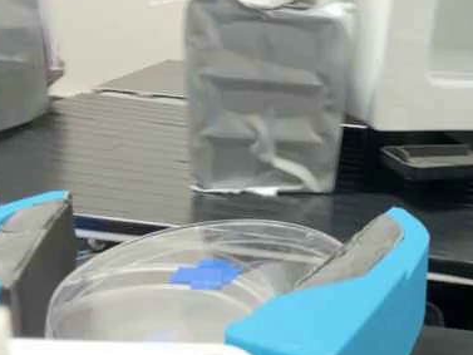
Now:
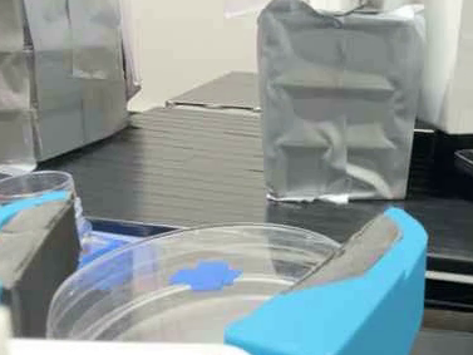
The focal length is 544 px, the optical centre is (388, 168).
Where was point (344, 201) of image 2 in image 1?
[271, 193]
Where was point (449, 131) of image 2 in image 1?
[378, 127]
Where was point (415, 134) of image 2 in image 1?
[345, 130]
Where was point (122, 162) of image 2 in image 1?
[42, 149]
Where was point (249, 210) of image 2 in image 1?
[174, 201]
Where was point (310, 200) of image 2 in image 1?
[236, 191]
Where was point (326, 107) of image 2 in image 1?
[254, 100]
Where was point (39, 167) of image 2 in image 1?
out of view
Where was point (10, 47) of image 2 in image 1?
out of view
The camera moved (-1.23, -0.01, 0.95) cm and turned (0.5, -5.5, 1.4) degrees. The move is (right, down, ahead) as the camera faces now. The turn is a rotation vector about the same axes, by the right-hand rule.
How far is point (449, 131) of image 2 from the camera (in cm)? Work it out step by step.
Match in image 1: (378, 127)
Lens distortion: small
Corrected for the turn = (378, 127) rotated by (-0.5, 5.5, -1.4) degrees = (429, 131)
Shift in x = 429 - 449 = -20 px
Pixels from centre = 429 - 388 = 41 px
Depth = (focal length * move right - pixels from centre * move ahead) / shift = (544 * (-1.23) - 41 * 0.95) / (-20) = (-669.12 - 38.95) / (-20) = -708.07 / (-20) = 35.4 cm
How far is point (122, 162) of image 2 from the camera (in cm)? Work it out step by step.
Match in image 1: (42, 149)
Lens distortion: too large to triangulate
Depth ~ 39.2 cm
